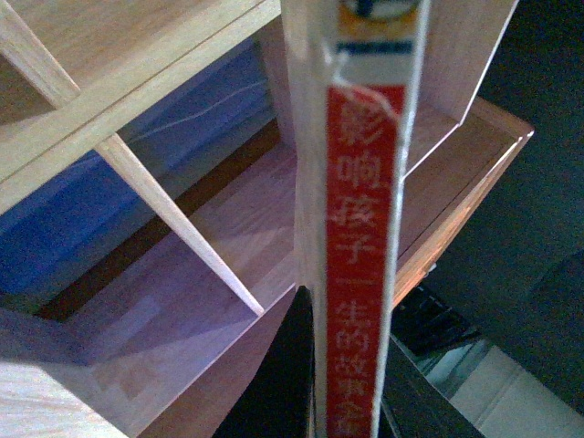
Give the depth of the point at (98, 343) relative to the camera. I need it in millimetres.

It's about 748 millimetres away.

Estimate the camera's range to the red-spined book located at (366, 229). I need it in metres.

0.051 metres from the camera.

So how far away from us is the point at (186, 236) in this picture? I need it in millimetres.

The point at (186, 236) sits about 374 millimetres away.

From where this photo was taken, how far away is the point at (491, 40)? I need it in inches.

I'd estimate 27.7 inches.

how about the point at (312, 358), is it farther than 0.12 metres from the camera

no

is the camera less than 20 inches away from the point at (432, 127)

no

